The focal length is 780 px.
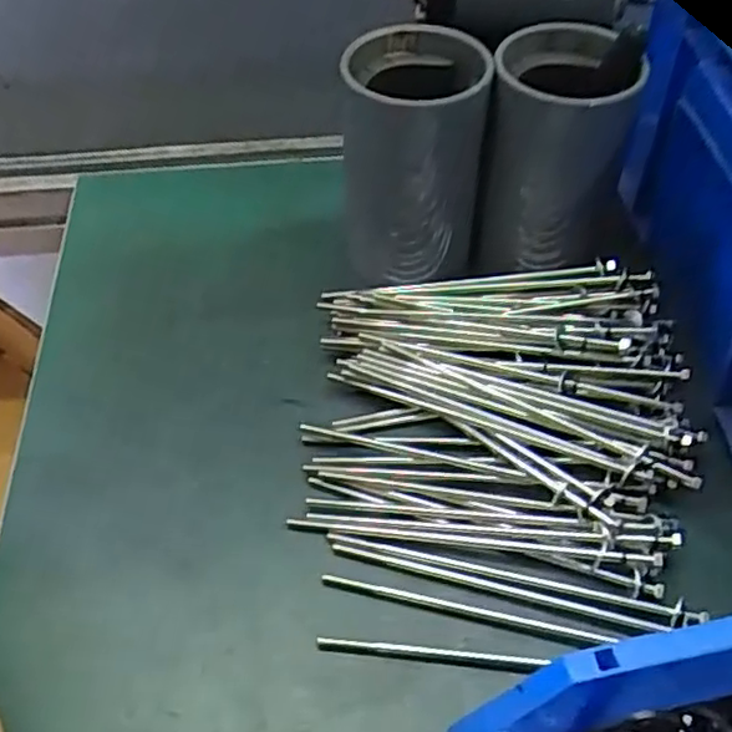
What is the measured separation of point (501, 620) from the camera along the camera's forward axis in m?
0.335

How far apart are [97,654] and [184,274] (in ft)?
0.752

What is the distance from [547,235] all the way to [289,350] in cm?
15.9

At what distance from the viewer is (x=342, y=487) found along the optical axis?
372mm

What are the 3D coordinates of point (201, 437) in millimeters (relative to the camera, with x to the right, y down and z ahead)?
(-84, 36, 397)

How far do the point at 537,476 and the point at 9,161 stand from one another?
17.25 inches

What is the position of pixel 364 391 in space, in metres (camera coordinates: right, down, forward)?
(-0.001, 0.013, 0.406)

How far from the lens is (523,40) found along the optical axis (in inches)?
16.17

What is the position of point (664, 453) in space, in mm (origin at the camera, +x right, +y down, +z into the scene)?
(140, 41, 367)

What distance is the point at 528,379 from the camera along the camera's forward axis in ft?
1.314

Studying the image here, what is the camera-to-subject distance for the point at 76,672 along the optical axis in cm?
32.3

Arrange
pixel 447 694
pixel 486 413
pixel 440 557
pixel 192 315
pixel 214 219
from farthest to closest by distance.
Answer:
pixel 214 219
pixel 192 315
pixel 486 413
pixel 440 557
pixel 447 694

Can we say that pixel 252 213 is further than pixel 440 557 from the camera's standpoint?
Yes

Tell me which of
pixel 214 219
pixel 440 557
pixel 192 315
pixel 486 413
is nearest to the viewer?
pixel 440 557

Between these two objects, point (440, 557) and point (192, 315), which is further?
point (192, 315)

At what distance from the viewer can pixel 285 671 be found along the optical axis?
32.3 cm

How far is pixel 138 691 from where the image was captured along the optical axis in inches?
12.50

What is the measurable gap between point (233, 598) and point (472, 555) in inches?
4.24

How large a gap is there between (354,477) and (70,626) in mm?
140

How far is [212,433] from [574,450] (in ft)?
0.594

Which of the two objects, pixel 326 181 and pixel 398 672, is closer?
pixel 398 672

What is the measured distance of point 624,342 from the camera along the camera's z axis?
39.5 cm

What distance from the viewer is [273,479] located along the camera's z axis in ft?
1.241
